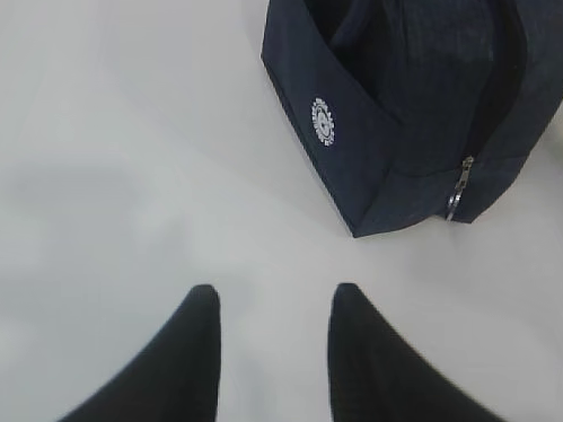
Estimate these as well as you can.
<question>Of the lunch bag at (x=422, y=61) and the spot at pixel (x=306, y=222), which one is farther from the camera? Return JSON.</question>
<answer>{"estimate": "spot at pixel (x=306, y=222)"}</answer>
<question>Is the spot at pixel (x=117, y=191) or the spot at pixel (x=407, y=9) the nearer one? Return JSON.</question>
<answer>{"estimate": "spot at pixel (x=407, y=9)"}</answer>
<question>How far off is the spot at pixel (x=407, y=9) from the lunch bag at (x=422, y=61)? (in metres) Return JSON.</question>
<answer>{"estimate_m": 0.025}</answer>
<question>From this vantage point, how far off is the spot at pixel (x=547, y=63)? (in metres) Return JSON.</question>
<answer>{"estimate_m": 0.274}</answer>
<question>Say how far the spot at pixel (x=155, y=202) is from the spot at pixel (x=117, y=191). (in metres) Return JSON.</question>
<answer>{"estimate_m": 0.028}</answer>
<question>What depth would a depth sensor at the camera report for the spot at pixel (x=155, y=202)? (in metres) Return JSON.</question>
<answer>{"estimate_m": 0.379}</answer>
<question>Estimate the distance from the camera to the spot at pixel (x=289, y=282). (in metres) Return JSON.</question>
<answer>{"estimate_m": 0.355}</answer>
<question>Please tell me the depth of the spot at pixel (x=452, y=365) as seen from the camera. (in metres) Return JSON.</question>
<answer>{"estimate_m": 0.336}</answer>
